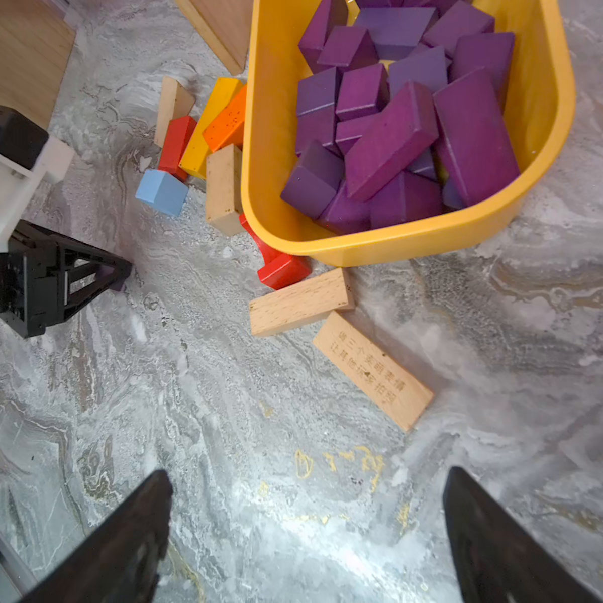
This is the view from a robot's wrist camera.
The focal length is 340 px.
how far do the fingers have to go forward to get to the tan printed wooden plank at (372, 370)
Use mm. approx. 95 mm
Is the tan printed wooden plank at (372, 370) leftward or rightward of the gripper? right
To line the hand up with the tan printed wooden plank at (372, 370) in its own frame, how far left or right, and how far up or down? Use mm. right by 40 mm, then down by 36 mm
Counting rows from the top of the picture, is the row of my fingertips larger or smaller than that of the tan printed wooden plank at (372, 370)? larger
